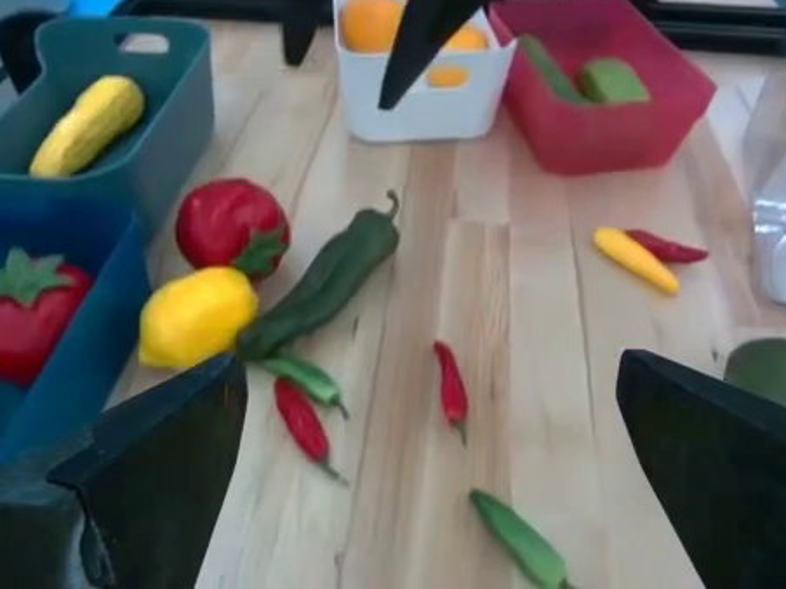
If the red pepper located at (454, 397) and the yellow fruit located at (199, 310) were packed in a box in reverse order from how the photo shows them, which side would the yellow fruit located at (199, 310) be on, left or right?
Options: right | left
right
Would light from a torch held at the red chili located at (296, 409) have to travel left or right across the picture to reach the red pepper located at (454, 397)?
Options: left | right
right
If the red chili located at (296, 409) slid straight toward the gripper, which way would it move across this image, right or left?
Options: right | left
right
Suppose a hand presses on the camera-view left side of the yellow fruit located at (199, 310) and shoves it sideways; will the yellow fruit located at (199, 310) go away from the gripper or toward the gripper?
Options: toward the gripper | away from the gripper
toward the gripper
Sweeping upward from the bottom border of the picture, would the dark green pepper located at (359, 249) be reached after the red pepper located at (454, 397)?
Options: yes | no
yes
